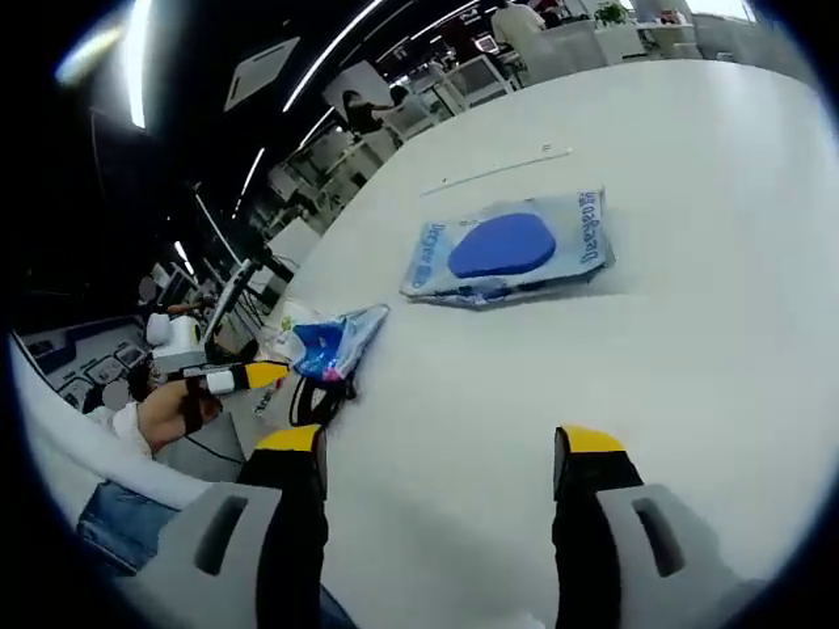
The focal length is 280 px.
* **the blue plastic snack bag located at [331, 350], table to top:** 43 mm.
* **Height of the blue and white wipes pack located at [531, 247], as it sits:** 25 mm.
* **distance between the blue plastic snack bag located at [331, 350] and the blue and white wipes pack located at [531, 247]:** 250 mm.
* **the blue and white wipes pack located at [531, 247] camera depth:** 224 mm.
